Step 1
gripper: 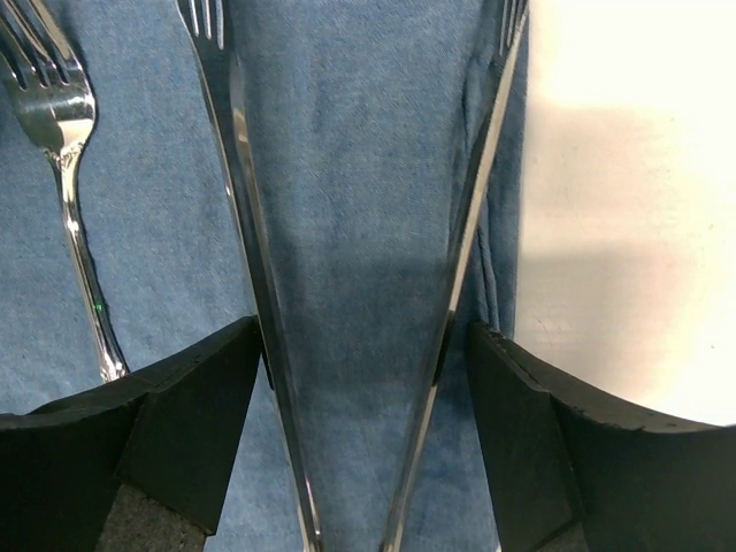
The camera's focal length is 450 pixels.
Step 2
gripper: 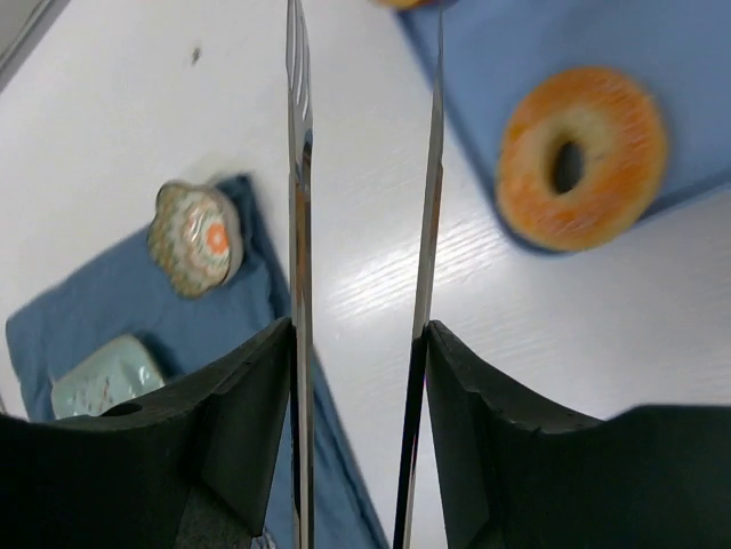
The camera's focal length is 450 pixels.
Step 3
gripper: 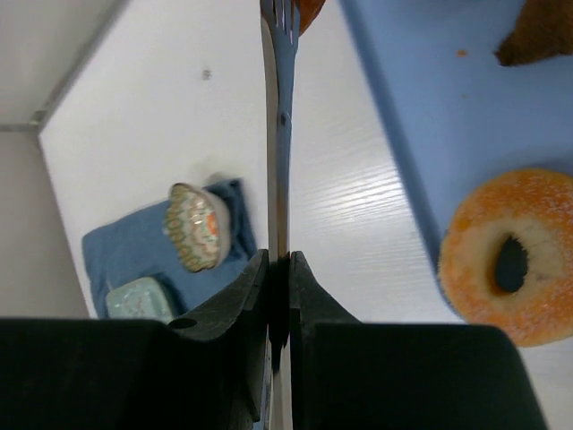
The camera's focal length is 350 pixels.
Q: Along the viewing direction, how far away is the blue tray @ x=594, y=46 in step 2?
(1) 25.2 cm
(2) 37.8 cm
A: (1)
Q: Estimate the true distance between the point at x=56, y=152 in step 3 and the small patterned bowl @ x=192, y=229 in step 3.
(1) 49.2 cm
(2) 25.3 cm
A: (1)
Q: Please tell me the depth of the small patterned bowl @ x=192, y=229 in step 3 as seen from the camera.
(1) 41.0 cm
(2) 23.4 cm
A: (1)
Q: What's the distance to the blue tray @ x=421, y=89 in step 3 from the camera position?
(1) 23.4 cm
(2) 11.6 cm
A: (1)
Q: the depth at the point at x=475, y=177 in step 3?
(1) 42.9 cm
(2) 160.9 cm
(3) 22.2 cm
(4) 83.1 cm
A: (3)
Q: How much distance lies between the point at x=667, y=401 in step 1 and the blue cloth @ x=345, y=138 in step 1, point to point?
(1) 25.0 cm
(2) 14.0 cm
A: (2)
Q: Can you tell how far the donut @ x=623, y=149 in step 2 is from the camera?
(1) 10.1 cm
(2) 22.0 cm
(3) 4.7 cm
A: (2)
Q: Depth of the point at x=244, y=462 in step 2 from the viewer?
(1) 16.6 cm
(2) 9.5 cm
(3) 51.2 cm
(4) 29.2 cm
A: (2)
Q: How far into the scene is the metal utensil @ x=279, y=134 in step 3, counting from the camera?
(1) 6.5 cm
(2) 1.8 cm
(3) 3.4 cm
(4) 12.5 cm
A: (4)
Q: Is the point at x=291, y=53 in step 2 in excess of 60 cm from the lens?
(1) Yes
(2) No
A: (2)
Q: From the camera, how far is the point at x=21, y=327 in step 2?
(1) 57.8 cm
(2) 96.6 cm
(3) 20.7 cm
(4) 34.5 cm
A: (1)
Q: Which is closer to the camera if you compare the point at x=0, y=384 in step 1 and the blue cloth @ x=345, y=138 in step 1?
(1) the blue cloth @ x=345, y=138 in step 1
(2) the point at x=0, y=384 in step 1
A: (1)
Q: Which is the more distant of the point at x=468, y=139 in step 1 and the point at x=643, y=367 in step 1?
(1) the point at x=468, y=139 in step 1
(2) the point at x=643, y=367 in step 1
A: (2)
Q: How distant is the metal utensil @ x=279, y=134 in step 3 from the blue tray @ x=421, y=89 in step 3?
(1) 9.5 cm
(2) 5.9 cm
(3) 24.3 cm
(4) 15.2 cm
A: (4)
